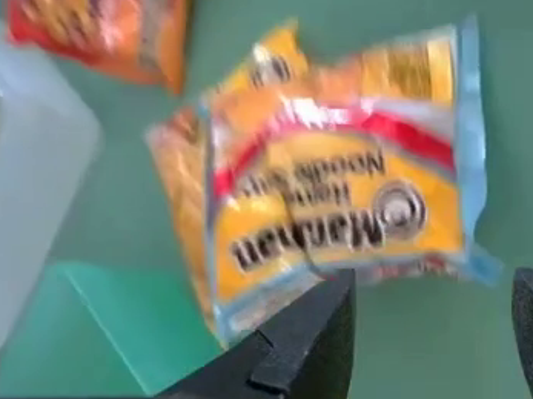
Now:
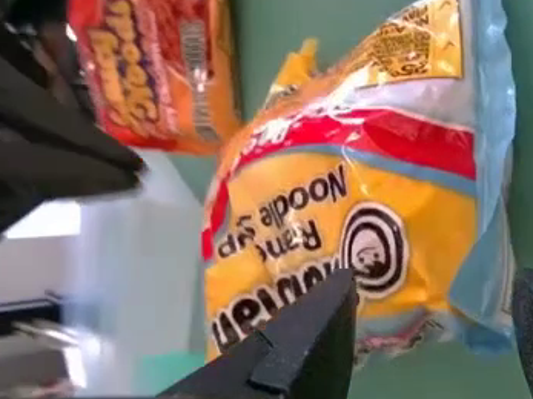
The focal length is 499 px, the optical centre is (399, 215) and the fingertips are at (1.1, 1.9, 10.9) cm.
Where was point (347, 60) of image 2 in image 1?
[358, 65]
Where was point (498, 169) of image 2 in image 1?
[479, 173]
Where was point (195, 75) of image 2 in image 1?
[149, 4]
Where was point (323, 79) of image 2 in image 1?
[333, 71]
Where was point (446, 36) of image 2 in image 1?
[442, 76]
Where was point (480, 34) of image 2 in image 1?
[462, 80]
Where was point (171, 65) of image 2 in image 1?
out of view
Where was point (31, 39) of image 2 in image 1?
out of view
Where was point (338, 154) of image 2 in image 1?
[376, 143]
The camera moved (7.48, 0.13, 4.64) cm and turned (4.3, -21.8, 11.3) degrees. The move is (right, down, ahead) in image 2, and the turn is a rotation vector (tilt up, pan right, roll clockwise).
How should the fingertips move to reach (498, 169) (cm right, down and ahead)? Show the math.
Same point in image 1: (479, 173)
Lens distortion: small
With the camera's turn undone = (479, 173) rotated by (-4.3, 21.8, -11.3) degrees = (687, 170)
Disparity in x = 687 - 498 = 189 px
Pixels from centre = 687 - 399 = 288 px
Depth = (focal length × move right - pixels from centre × move ahead) / disparity = (499 × 7.48 - 288 × 4.64) / 189 = (3732.52 - 1336.32) / 189 = 2396.2 / 189 = 12.7 cm
Right of the camera = (x - centre x) × depth / focal length = (498 - 399) × 12.7 / 499 = 2.5 cm
Down from the camera = (y - centre y) × depth / focal length = (169 - 215) × 12.7 / 499 = -1.2 cm
From the fingertips = (right, down, depth) - fingertips = (2.5, -1.2, 12.7) - (1.1, 1.9, 10.9) = (1.4, -3.1, 1.8) cm
Between the fingers? no
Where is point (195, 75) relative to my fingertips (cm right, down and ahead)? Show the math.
Same point in image 1: (149, 4)
Lens distortion: small
With the camera's turn undone = (149, 4) rotated by (-4.3, 21.8, -11.3) degrees = (332, 96)
Disparity in x = 332 - 195 = 137 px
Pixels from centre = 332 - 399 = -67 px
Depth = (focal length × move right - pixels from centre × move ahead) / disparity = (499 × 7.48 - (-67) × 4.64) / 137 = (3732.52 - (-310.88)) / 137 = 4043.4 / 137 = 29.5 cm
Right of the camera = (x - centre x) × depth / focal length = (195 - 399) × 29.5 / 499 = -12.1 cm
Down from the camera = (y - centre y) × depth / focal length = (75 - 215) × 29.5 / 499 = -8.3 cm
From the fingertips = (right, down, depth) - fingertips = (-12.1, -8.3, 29.5) - (1.1, 1.9, 10.9) = (-13.2, -10.2, 18.6) cm
Between the fingers? no
